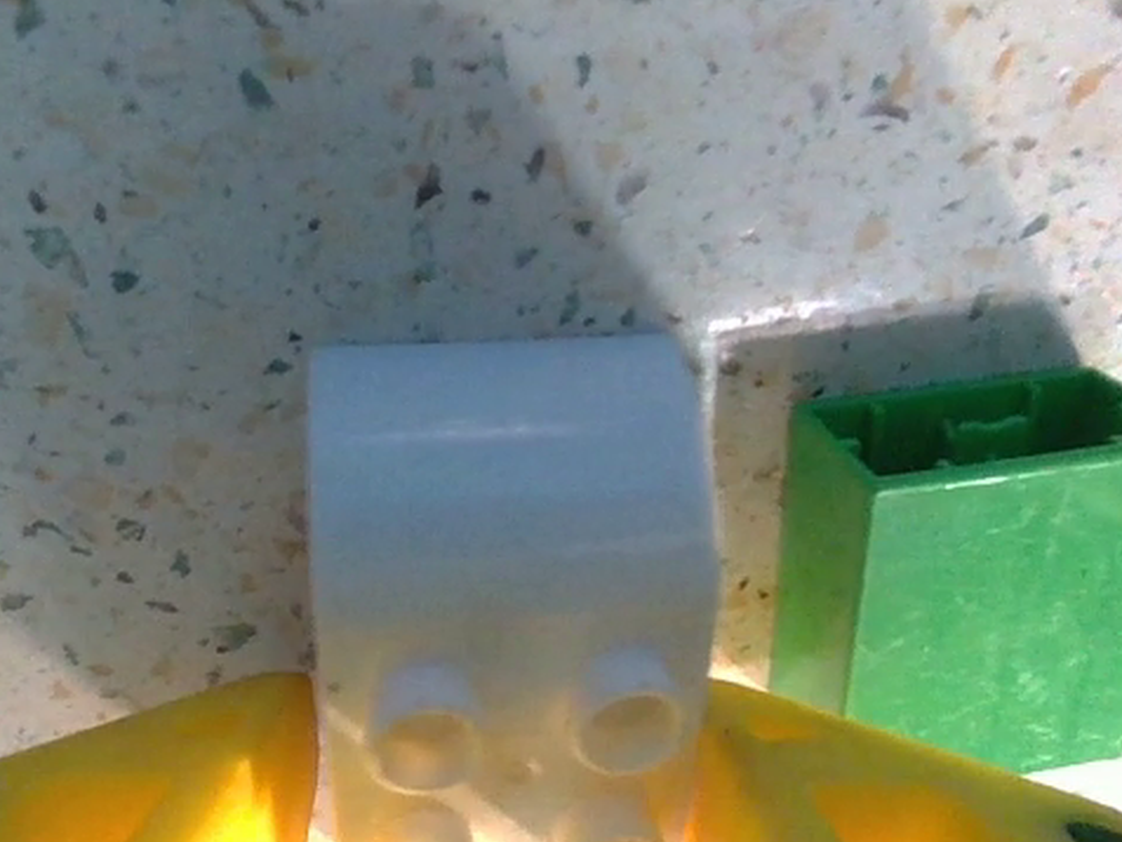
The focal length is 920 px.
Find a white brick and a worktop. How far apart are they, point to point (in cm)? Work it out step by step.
White brick: at (506, 532), depth ~ 6.9 cm
Worktop: at (78, 182), depth ~ 7.1 cm
Difference in the image plane ~ 4.3 cm
Depth difference = 7.1 - 6.9 = 0.2 cm
Distance = sqrt(difference in the image plane**2 + depth difference**2) = sqrt(4.3**2 + 0.2**2) = 4.3 cm
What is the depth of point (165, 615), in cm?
8.9
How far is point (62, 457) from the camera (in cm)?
8.1
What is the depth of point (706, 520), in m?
0.071
